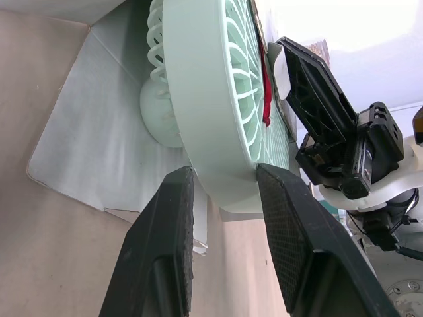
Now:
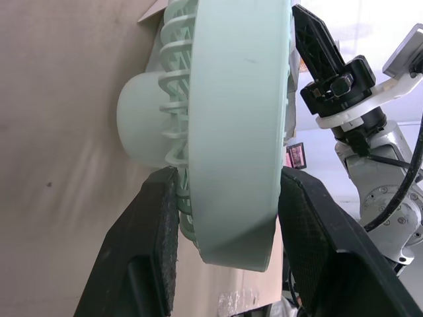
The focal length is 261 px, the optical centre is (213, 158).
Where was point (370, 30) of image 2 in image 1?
[342, 25]
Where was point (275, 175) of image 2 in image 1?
moved
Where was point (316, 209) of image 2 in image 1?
on the gripper
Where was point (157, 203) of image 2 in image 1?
on the gripper
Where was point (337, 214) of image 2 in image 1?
on the gripper
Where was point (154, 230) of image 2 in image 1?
on the gripper
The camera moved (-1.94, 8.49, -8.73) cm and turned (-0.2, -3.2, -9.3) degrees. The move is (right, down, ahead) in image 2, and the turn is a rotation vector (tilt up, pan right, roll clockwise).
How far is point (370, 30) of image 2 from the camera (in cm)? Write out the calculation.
Match in image 1: (342, 25)
Lens distortion: small
With the camera's turn undone = (342, 25) rotated by (0.2, 3.2, 9.3) degrees = (382, 44)
Disparity in y = 44 - 30 = 14 px
Pixels from centre = 44 - 158 = -114 px
Depth = (focal length * move down - pixels from centre * move ahead) / disparity = (261 * 8.49 - (-114) * (-8.73)) / 14 = (2215.89 - 995.22) / 14 = 1220.67 / 14 = 87.2 cm
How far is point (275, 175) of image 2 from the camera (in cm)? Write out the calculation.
Match in image 1: it moved, so can't triangulate
Estimated depth ≈ 7.2 cm
